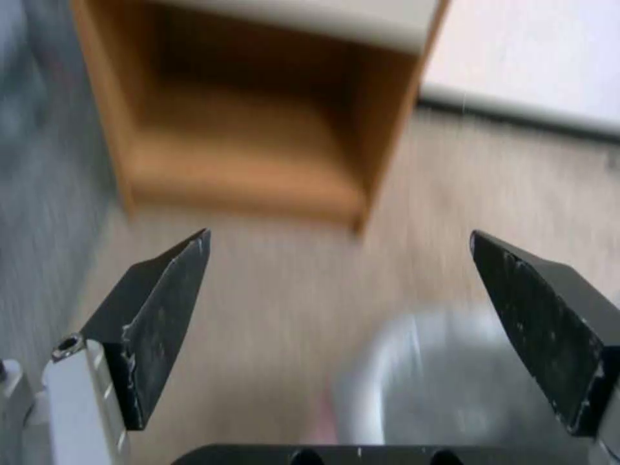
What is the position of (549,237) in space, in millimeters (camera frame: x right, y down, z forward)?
(522, 10, 679)

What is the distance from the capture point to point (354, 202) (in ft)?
1.694

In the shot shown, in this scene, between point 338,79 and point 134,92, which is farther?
point 338,79

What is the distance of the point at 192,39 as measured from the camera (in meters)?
0.617

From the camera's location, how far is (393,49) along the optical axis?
0.450 m

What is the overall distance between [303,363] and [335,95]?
41.6cm

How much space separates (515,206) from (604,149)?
50.2 cm

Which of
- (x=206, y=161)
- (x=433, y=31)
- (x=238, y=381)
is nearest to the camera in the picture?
(x=433, y=31)

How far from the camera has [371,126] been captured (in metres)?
0.520

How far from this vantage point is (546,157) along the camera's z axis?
852mm

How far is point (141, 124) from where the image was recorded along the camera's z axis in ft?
1.621

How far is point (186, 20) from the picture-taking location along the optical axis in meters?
0.593

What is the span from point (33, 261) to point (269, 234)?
0.328 metres

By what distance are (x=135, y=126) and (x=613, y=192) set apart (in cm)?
110.9

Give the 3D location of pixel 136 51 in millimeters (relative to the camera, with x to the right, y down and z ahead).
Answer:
(-255, -200, 464)

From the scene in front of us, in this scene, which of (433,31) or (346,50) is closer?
(433,31)

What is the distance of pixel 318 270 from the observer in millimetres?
516
